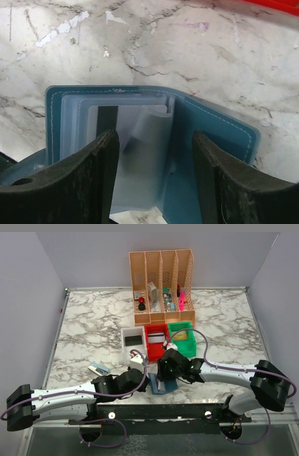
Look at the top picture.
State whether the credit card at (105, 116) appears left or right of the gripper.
Left
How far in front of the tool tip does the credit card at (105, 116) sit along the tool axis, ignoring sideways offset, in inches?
0.5 in
